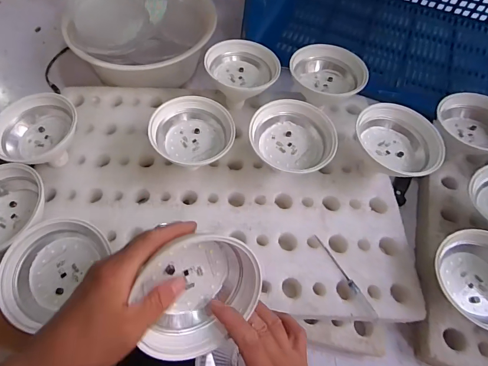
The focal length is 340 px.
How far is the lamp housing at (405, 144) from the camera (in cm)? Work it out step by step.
Edges: (357, 139), (443, 139)
True size across the view ≈ 11.6 cm
Size in pixels = 443 − 357 = 86 px
Distance from the camera = focal length × true size / size in pixels = 340 × 11.6 / 86 = 45.9 cm
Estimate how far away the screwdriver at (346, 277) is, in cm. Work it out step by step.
Edges: (315, 235), (376, 319)
True size across the view ≈ 13.3 cm
Size in pixels = √((376 − 315)² + (319 − 235)²) = 104 px
Distance from the camera = focal length × true size / size in pixels = 340 × 13.3 / 104 = 43.5 cm
